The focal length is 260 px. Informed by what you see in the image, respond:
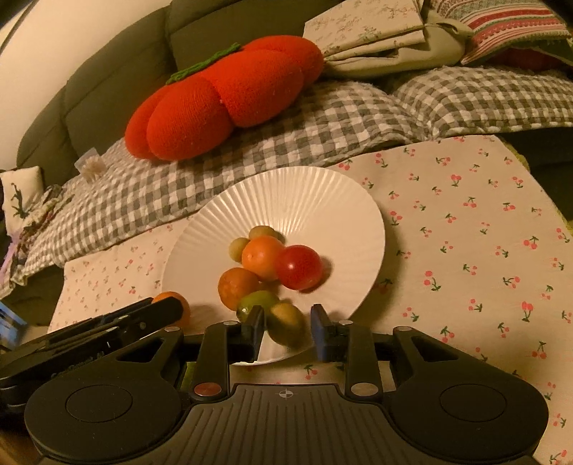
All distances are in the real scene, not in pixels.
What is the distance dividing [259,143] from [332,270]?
21.9 cm

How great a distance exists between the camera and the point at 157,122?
0.306m

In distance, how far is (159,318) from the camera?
152 mm

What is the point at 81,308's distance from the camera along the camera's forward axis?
13.40 inches

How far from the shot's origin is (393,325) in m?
0.184

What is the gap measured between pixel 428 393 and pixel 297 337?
9.5 cm

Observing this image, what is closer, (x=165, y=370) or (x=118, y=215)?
(x=165, y=370)

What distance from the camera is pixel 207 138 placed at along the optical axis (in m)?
0.317

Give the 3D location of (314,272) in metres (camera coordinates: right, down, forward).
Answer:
(0.021, 0.018, 0.200)

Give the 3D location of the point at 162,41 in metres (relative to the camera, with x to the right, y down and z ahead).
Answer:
(-0.412, -0.682, 0.614)

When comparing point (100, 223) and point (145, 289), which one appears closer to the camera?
point (145, 289)

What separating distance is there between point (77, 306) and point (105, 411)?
1.483 feet

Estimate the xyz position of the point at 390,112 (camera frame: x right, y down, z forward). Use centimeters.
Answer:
(14.1, -18.4, 31.0)

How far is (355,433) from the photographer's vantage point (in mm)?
42

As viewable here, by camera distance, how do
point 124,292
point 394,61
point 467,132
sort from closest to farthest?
point 467,132, point 124,292, point 394,61

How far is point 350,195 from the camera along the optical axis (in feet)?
0.774

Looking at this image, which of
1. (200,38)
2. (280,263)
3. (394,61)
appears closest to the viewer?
(280,263)

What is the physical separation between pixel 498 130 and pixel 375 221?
0.892 feet

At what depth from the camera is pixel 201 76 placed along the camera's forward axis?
0.307 meters

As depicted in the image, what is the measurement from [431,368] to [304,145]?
1.006 ft

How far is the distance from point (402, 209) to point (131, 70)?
3.110 feet

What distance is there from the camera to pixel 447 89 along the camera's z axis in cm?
28.7
